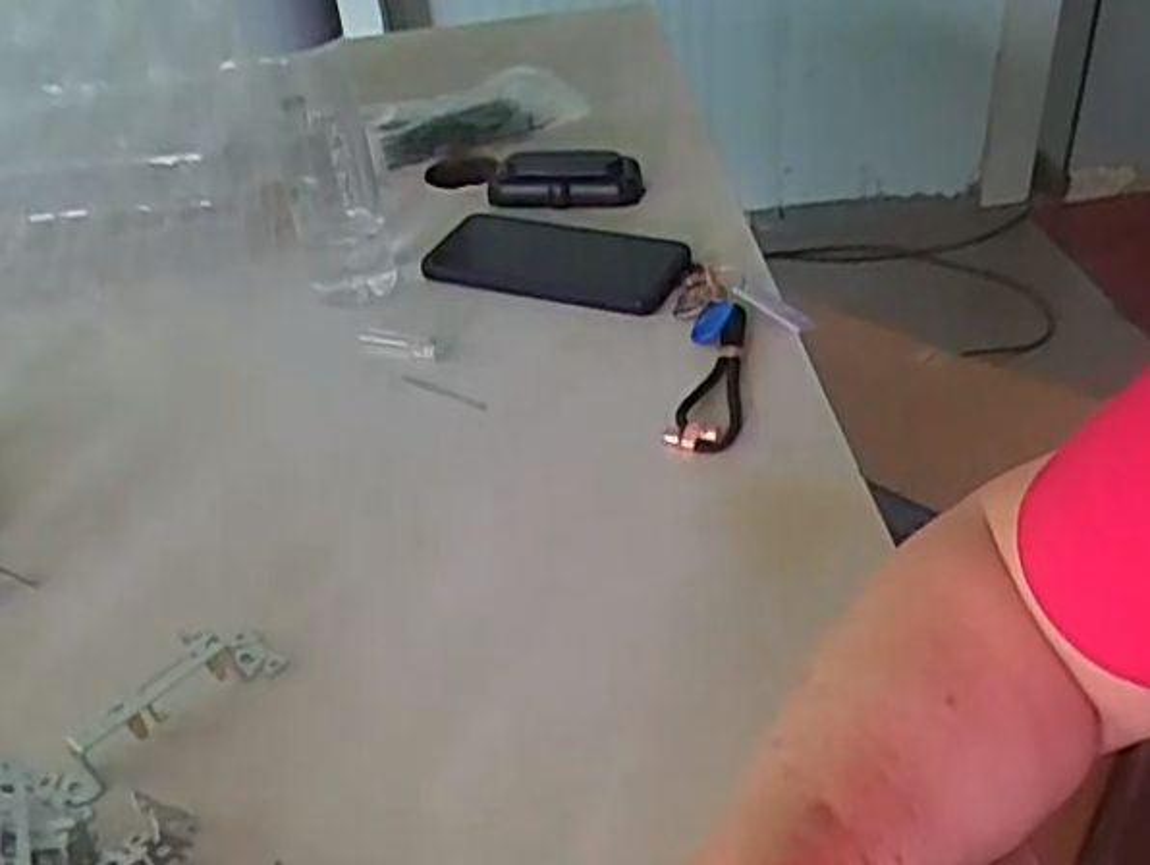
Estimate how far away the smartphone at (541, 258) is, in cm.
73.0
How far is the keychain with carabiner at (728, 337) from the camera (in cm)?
63.0
